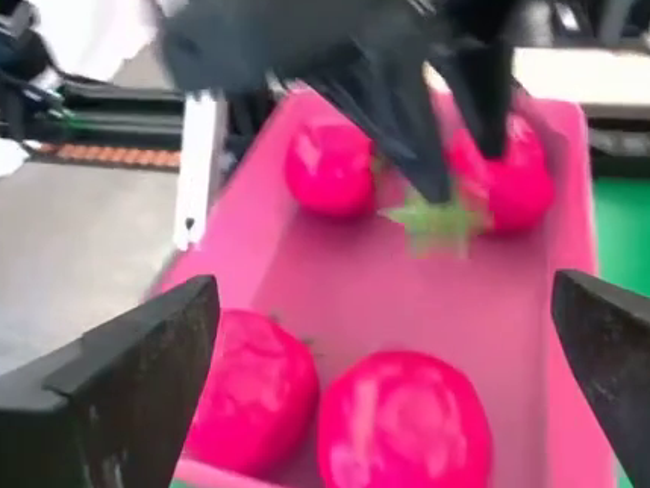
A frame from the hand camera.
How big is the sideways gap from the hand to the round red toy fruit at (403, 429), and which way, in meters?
right by 0.016 m
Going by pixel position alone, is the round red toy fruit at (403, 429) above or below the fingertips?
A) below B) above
A
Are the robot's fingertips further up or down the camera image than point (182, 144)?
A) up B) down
B
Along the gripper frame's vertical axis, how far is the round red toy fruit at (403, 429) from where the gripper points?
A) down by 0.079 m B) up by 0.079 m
A
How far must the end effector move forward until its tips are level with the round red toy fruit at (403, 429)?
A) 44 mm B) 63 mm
A
